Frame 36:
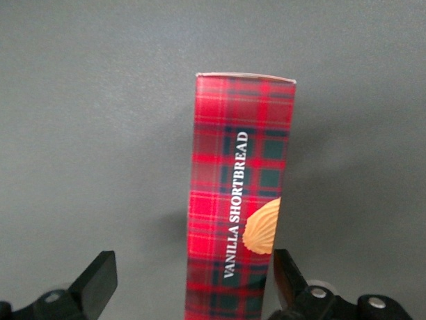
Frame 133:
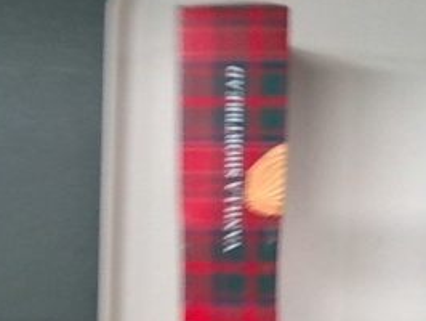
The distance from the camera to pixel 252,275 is 9.3 inches.
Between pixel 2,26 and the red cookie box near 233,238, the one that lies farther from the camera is pixel 2,26.
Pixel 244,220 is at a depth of 9.3 inches.
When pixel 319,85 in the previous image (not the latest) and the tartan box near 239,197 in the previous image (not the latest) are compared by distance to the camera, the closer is the tartan box near 239,197 in the previous image (not the latest).
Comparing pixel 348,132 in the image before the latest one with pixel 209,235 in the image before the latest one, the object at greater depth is pixel 348,132 in the image before the latest one.
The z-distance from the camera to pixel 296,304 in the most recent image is 13.2 inches.
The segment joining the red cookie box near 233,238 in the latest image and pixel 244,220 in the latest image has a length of 0.3 inches.
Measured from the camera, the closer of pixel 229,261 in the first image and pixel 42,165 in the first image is pixel 229,261 in the first image.
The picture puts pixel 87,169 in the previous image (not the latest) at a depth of 8.8 inches.
